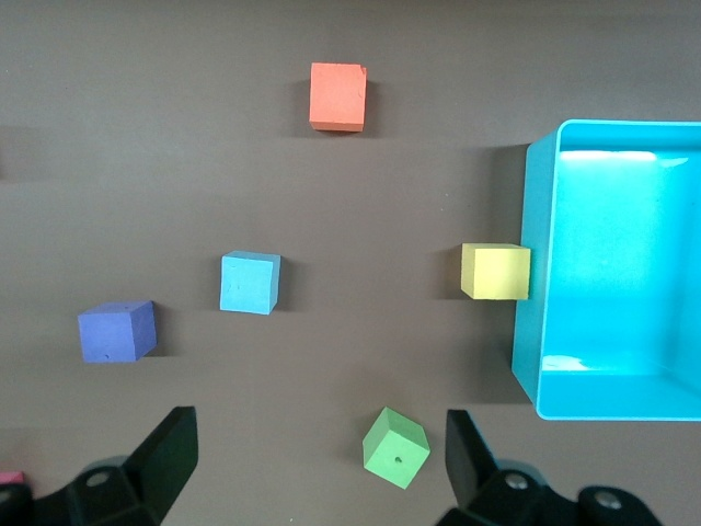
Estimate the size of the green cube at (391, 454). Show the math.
Actual size ≈ 8.1 cm
Endpoints: (380, 476), (411, 419)
Apparent size = √((411 − 380)² + (476 − 419)²) = 65 px
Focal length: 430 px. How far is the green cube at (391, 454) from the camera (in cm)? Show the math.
Distance from the camera = focal length × actual size ÷ apparent size = 430 × 8.1 ÷ 65 = 53.6 cm
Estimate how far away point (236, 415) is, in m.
0.572
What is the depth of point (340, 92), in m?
0.452
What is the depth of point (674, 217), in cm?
53.2
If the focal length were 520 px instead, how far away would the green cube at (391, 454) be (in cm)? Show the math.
Distance from the camera = focal length × actual size ÷ apparent size = 520 × 8.1 ÷ 65 = 64.8 cm
